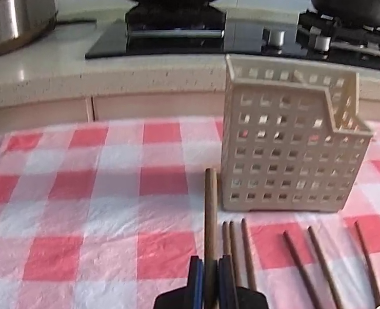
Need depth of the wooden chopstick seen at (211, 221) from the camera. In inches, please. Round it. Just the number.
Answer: 6
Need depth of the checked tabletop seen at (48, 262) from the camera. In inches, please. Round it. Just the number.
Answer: 11
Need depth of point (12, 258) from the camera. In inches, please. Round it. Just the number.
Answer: 11
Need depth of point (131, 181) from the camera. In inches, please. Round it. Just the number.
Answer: 15
